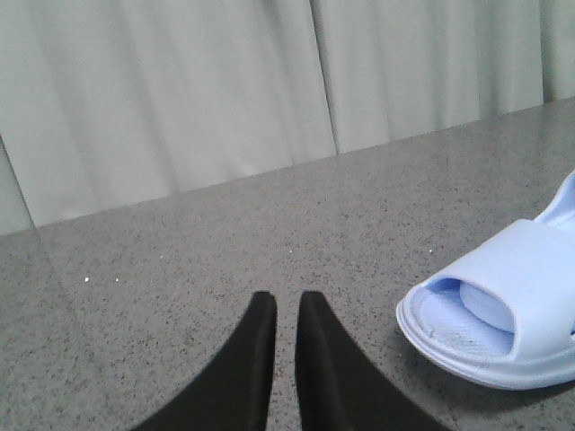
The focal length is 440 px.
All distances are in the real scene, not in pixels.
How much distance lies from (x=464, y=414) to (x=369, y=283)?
13.3 centimetres

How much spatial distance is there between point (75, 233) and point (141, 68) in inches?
8.71

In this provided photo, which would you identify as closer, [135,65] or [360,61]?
[135,65]

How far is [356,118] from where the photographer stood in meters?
0.659

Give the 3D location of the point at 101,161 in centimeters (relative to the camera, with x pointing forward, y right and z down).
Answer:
(57.5, -24.1, -4.7)

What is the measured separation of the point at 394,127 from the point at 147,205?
396 millimetres

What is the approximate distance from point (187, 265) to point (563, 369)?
31.3 centimetres

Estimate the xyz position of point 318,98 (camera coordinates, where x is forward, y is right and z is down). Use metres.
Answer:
(0.628, 0.043, -0.141)

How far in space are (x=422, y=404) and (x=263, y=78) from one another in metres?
0.464

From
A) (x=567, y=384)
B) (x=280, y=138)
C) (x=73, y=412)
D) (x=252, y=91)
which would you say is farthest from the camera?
(x=280, y=138)

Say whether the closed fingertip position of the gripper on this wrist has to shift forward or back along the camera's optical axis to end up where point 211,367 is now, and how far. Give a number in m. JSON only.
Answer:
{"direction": "back", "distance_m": 0.039}

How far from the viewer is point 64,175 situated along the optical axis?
0.566 meters

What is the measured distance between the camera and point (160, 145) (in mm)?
600

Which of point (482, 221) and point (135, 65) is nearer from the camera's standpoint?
point (482, 221)

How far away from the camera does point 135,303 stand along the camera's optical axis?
1.251ft

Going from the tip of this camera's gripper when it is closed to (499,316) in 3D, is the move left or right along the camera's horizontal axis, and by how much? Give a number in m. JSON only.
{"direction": "right", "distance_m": 0.120}

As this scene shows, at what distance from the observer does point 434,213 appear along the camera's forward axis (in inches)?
17.66

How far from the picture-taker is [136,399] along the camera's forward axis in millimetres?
282

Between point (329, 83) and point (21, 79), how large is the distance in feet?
1.257

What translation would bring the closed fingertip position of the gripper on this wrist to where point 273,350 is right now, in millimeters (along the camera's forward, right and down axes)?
(-29, -2, -3)

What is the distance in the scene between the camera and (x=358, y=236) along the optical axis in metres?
0.430

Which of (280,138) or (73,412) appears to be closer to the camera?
(73,412)

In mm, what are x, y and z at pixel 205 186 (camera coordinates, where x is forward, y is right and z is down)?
(631, -118, -16)

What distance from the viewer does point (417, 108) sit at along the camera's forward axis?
2.327 feet

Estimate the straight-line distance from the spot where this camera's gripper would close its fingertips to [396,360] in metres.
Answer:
0.188

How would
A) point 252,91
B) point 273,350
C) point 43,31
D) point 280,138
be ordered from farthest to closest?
point 280,138 > point 252,91 > point 43,31 > point 273,350

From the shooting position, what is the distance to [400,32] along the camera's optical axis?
0.668 meters
